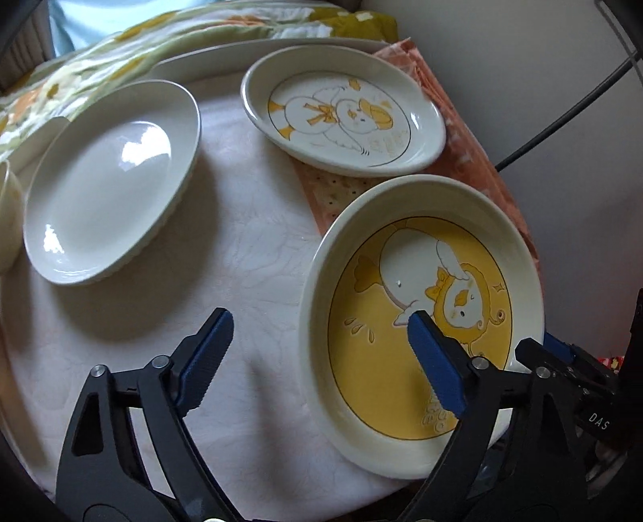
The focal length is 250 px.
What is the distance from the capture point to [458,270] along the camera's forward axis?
14.7 centimetres

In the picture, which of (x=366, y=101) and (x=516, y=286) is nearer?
(x=516, y=286)

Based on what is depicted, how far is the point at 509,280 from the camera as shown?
14.1cm

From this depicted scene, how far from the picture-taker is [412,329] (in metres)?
0.102

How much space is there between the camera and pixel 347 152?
168 mm

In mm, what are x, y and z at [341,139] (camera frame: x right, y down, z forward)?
(14, -81, 172)

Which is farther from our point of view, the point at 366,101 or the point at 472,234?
the point at 366,101

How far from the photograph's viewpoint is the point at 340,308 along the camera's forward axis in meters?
0.126

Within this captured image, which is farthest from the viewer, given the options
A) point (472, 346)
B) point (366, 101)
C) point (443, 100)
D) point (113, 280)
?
point (366, 101)

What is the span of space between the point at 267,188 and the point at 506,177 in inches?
27.15

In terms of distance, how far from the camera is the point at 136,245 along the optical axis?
104 mm

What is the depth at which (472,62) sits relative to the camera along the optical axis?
0.480 metres

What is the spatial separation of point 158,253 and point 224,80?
161 millimetres

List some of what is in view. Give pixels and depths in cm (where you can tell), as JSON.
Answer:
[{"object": "white duck plate", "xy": [345, 113], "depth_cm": 18.3}, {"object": "orange mat", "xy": [474, 152], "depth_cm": 15.2}, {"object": "white cloth", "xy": [249, 241], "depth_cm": 13.4}, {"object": "plain white oval plate", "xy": [108, 180]}, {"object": "small bowl", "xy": [8, 217]}]

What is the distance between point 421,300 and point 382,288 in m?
0.027

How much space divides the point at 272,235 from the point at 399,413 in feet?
0.411

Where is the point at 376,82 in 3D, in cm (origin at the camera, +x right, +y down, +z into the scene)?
(5.3, -16.2, 19.9)

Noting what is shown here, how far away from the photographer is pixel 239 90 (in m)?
0.171
